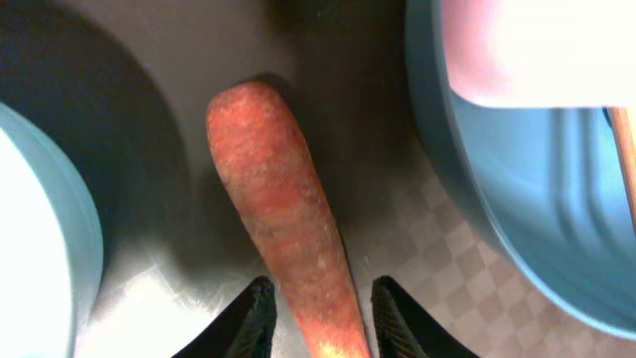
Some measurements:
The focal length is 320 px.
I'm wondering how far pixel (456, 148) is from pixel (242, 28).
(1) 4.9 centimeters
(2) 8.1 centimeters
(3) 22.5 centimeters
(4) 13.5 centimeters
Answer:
(2)
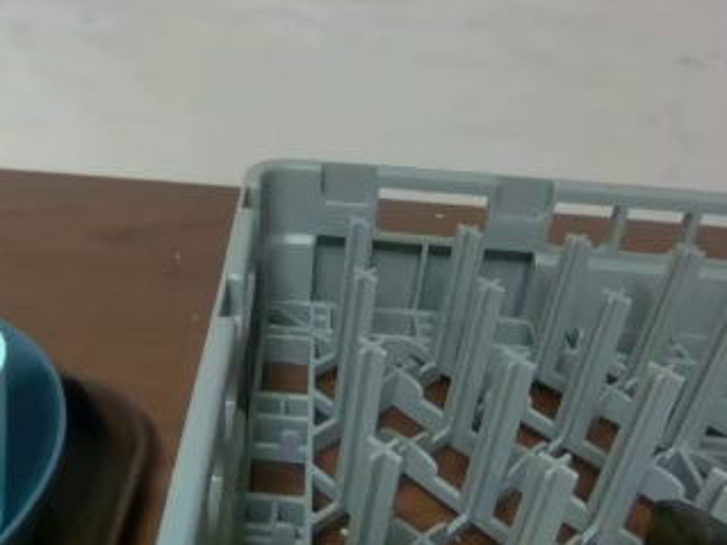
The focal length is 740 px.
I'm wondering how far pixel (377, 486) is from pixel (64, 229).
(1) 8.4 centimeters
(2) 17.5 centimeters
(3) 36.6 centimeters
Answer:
(3)
